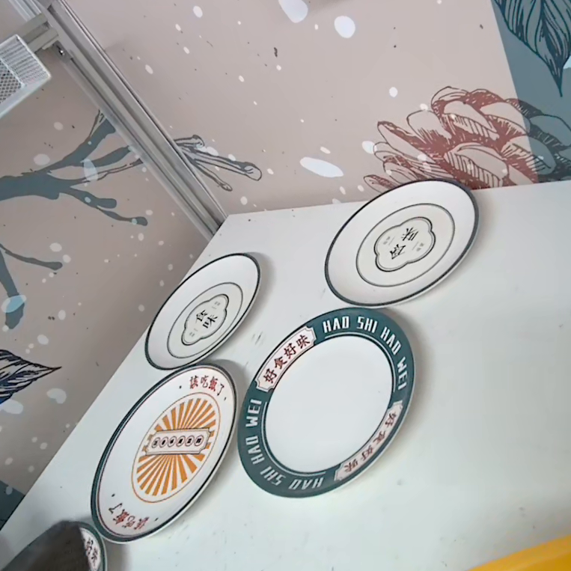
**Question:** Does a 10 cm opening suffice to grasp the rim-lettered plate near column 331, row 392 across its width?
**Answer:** No.

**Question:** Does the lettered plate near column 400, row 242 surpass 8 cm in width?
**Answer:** Yes.

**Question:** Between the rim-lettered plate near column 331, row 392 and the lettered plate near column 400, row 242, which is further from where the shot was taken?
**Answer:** lettered plate

